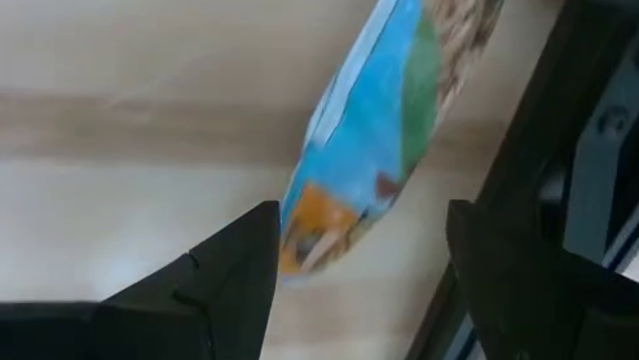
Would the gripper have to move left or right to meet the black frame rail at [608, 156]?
right

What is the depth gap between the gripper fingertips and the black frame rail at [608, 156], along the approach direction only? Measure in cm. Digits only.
4.0

